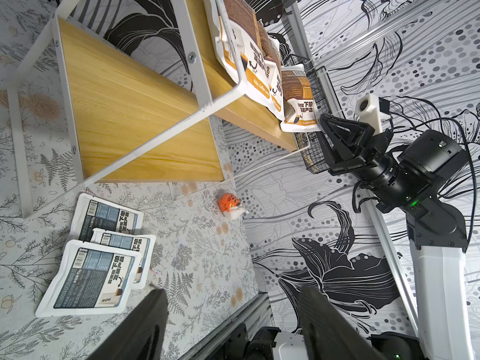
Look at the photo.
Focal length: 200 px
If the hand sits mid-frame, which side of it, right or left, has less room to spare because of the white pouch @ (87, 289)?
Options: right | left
left
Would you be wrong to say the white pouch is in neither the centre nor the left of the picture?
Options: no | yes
yes
